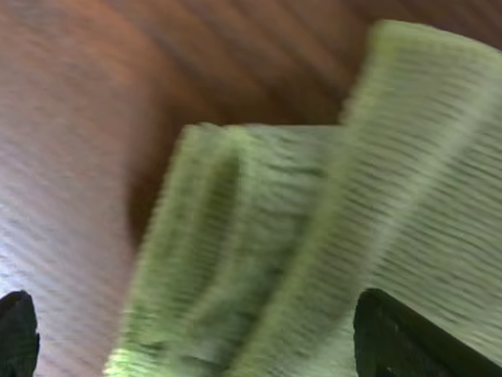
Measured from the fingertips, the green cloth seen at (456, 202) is 8.6 centimeters away.
